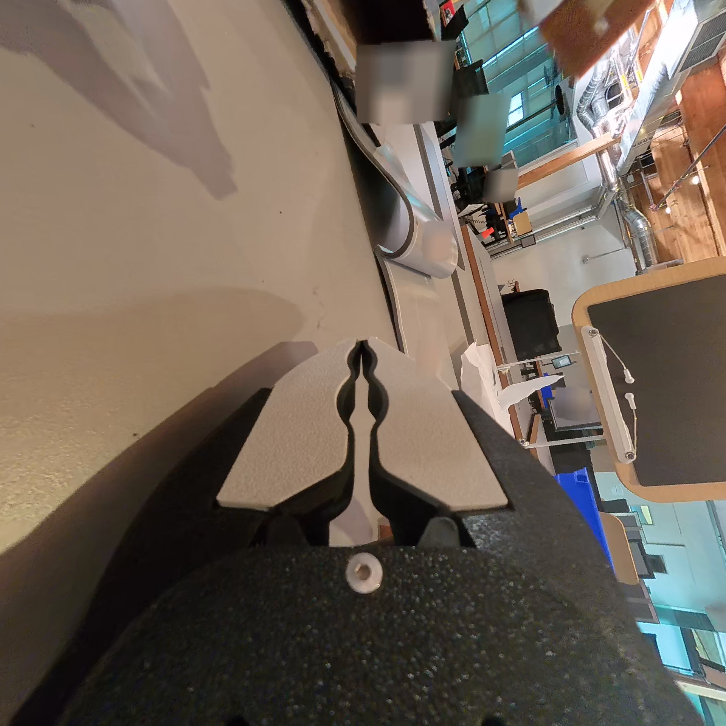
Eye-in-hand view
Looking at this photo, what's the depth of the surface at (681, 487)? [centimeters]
Estimated at 44.0 cm.
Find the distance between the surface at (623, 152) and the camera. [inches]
It's about 189.6 in away.
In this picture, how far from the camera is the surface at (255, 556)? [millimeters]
It's about 51 mm away.
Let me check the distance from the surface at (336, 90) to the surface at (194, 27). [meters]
0.142 m
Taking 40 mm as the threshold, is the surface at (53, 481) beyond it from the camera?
yes
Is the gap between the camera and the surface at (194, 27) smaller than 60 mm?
no
